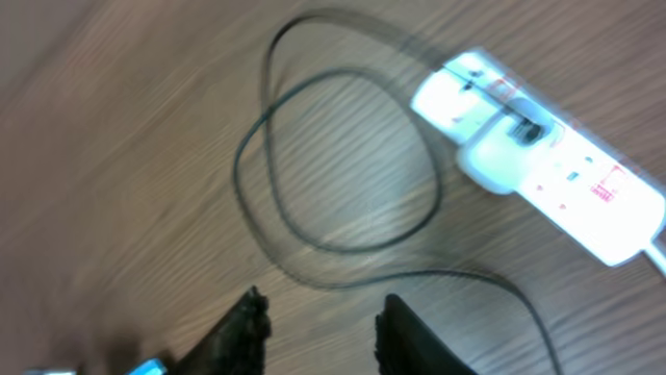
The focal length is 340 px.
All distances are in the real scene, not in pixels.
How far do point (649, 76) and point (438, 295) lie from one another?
10.05 inches

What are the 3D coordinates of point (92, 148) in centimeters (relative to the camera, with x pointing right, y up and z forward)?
(-30.0, 4.7, 42.2)

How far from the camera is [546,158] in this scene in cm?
26.9

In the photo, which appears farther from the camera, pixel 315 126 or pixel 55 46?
pixel 55 46

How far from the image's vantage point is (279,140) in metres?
0.358

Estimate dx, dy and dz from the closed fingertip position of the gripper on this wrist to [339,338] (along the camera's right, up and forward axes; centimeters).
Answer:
(1.0, -12.5, 26.0)

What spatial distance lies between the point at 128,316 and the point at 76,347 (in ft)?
0.340

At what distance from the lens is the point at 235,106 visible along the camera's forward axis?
36.9cm

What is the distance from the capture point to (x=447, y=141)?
1.041ft

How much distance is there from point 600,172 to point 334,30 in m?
0.265

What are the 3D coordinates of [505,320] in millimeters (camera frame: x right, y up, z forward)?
(165, -126, 315)

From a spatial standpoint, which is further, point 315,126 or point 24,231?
point 24,231

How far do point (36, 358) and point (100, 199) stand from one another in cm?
25.6

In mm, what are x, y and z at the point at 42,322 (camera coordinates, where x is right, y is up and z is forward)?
(-396, -187, 460)

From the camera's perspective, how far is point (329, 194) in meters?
0.348

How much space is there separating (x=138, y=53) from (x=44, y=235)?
0.280 meters

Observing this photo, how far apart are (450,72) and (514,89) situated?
0.178ft

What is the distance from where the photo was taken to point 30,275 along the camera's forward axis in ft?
1.514

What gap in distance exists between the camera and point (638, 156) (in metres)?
0.277

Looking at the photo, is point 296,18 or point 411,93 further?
point 296,18

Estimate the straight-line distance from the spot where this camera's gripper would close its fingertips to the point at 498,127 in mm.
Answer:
216

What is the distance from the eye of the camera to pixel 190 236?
0.392m

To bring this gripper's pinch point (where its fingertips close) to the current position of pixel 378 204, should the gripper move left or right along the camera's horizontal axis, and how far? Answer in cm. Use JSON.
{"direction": "right", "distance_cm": 4.8}

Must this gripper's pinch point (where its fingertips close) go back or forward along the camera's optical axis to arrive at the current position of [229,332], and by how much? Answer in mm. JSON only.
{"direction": "back", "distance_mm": 26}

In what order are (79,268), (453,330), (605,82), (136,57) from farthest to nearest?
(79,268)
(136,57)
(453,330)
(605,82)

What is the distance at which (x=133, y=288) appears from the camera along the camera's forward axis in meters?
0.417

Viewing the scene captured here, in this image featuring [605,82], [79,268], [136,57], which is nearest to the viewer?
[605,82]
